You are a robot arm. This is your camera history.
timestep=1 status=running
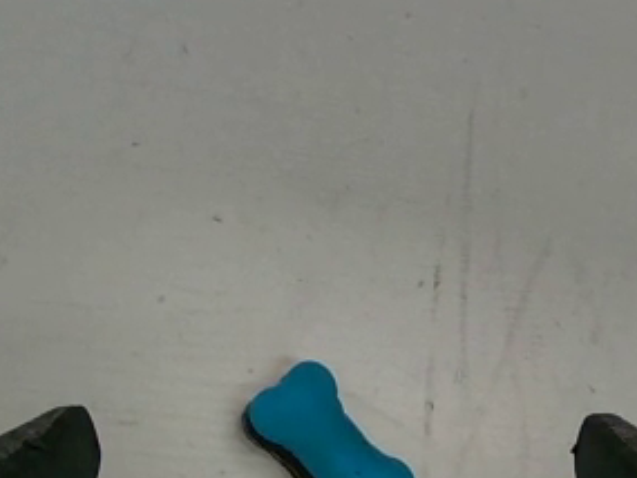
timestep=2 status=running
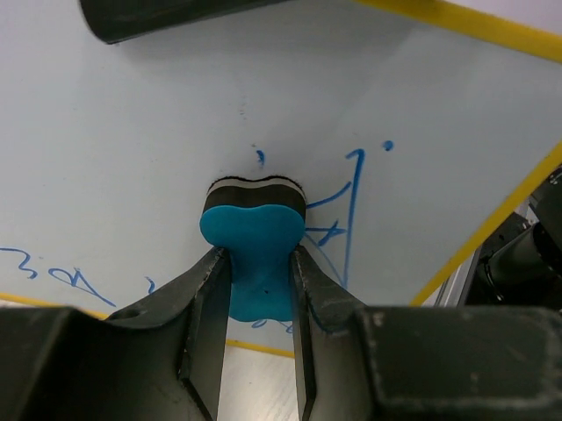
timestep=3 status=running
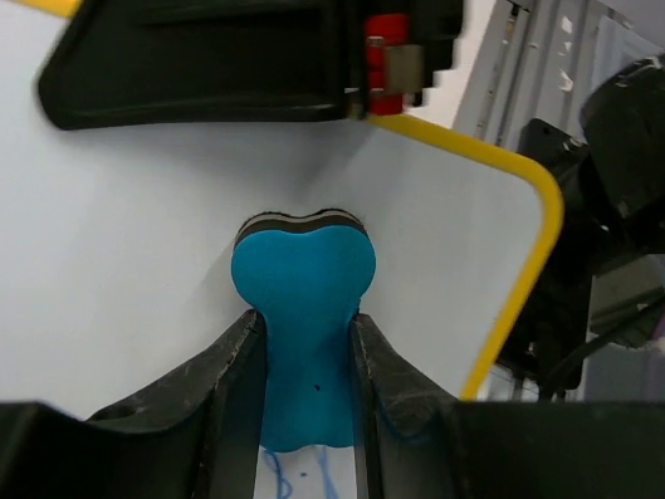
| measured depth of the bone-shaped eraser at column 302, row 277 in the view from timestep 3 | 13cm |
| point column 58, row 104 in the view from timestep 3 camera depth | 12cm |
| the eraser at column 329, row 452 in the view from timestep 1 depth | 34cm |
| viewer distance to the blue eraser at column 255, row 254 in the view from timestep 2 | 14cm |
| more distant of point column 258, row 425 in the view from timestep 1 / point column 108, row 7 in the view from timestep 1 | Point column 108, row 7 in the view from timestep 1 |
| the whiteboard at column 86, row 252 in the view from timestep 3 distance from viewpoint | 15cm |
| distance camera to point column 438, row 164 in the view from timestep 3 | 14cm |
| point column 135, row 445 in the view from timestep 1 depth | 34cm |
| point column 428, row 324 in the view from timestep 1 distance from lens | 39cm |
